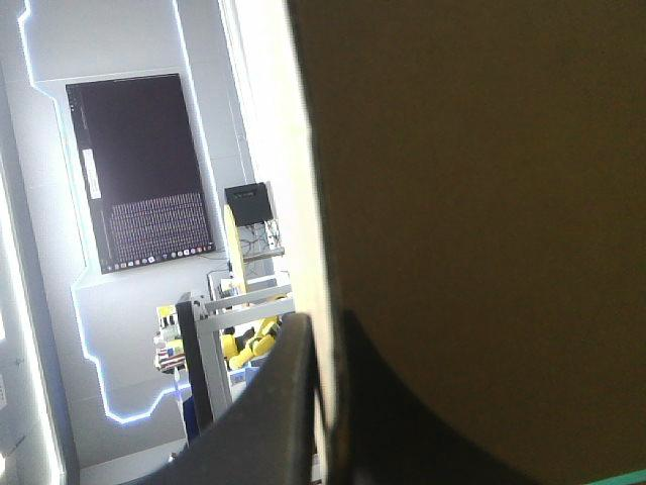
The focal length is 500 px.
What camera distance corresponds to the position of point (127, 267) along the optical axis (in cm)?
411.4

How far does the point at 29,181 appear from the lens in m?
3.902

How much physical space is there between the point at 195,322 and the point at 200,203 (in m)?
2.982

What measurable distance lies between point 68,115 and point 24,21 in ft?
2.448

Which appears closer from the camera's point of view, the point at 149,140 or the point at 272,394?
the point at 272,394

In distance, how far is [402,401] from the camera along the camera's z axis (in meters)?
0.078

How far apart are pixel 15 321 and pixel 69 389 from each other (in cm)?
77.1

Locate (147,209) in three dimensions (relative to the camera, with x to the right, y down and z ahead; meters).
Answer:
(-1.400, -0.065, 4.103)

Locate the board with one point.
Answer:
(474, 202)

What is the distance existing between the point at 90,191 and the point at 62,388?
5.313 feet

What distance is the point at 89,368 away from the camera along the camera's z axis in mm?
4137

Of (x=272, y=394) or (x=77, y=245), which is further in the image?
(x=77, y=245)

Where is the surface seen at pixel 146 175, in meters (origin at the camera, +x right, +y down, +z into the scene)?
(-1.398, -0.344, 4.076)

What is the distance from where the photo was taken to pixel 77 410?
4148 millimetres

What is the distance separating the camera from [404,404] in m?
0.077

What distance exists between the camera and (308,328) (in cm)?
10.6

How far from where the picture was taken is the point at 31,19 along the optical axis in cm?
380.7

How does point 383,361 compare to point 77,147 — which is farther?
point 77,147
